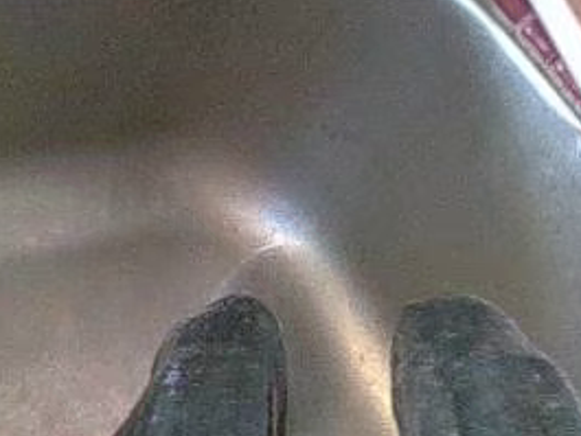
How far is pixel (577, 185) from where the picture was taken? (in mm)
approx. 289 mm
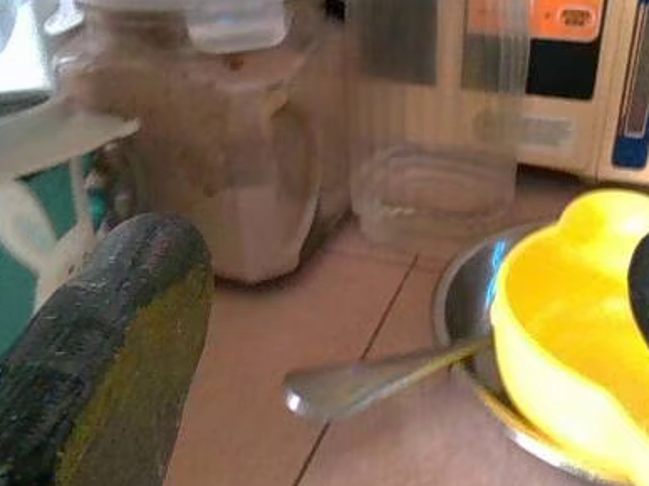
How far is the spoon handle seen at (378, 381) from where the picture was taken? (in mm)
approx. 208 mm
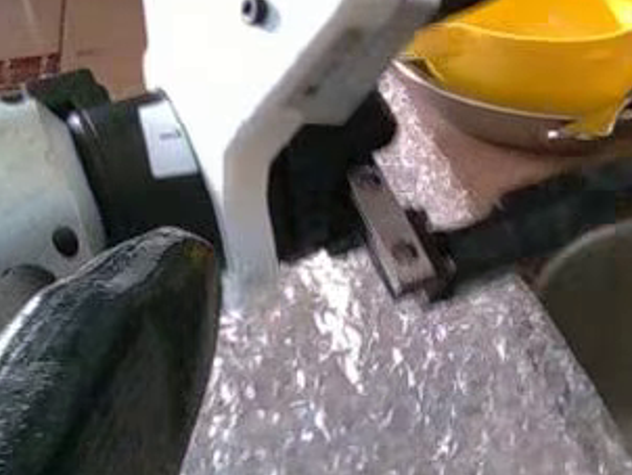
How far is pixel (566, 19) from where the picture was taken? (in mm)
approx. 380 mm
